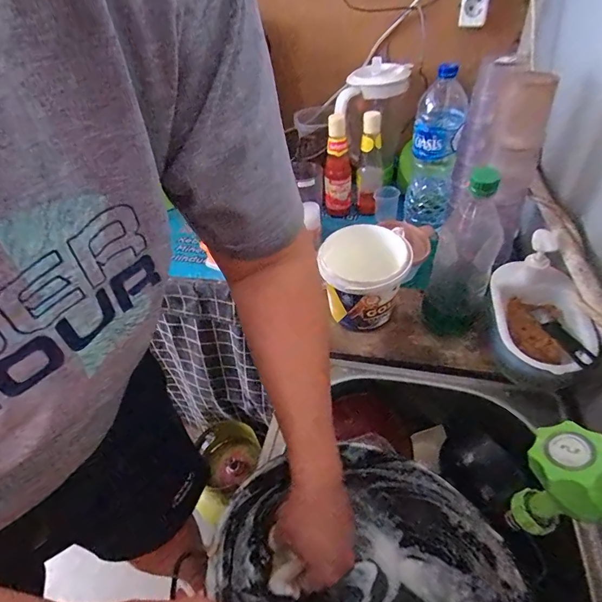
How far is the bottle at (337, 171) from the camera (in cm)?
85.1
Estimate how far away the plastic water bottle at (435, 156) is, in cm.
72.3
